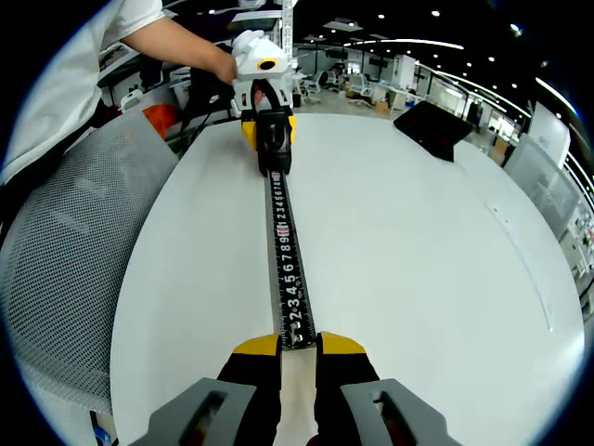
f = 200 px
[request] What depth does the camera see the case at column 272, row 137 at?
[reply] 23.3 cm.
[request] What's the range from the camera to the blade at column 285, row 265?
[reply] 15.4 cm.
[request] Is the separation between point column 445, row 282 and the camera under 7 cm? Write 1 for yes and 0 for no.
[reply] 0
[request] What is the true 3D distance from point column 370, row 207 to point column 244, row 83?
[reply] 27.8 cm.
